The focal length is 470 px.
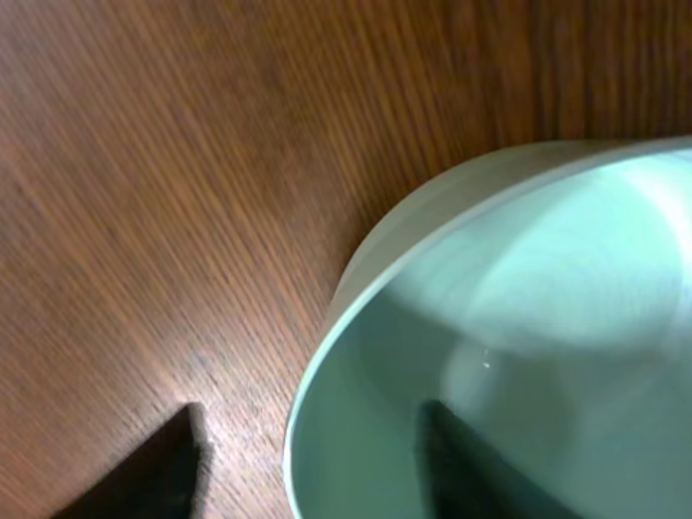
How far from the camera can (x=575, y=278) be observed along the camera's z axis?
12.3 centimetres

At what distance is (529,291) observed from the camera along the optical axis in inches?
4.90

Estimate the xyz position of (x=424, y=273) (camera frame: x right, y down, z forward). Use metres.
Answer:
(0.020, 0.003, 0.119)

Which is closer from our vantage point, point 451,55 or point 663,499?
point 451,55

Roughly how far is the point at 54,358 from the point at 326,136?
101 mm

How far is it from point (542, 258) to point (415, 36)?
6.1 centimetres

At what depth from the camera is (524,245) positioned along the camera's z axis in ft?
0.39

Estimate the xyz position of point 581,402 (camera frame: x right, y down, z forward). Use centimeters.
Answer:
(6.7, 4.1, 13.6)

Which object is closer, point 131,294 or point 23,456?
point 131,294

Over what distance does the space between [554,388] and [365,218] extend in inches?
2.95

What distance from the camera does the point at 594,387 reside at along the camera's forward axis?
13.5cm

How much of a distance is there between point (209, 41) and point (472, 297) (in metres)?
0.09

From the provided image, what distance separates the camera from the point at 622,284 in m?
0.12

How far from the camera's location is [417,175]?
0.366 feet

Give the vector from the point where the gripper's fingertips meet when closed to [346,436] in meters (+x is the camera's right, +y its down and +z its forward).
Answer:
(0.007, 0.009, 0.020)

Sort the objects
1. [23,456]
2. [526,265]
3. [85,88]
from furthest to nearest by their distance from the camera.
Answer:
[23,456] > [526,265] > [85,88]

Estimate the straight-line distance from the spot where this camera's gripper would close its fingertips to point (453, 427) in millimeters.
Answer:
30

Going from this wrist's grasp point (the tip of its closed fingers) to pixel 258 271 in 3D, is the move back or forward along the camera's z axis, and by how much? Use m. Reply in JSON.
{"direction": "forward", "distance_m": 0.026}

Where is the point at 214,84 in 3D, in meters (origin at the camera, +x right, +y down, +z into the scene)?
(-0.029, -0.038, 0.100)

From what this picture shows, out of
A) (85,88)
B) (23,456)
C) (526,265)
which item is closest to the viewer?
(85,88)

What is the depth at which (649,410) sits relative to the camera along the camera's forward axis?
129 mm

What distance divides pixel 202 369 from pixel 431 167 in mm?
85

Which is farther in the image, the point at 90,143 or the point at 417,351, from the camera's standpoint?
the point at 417,351

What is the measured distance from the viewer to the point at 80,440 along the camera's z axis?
14.5cm

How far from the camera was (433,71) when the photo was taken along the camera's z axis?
102 mm

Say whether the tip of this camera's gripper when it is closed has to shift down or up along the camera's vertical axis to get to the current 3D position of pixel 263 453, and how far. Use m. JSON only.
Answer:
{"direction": "down", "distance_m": 0.030}

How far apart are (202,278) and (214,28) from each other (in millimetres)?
60
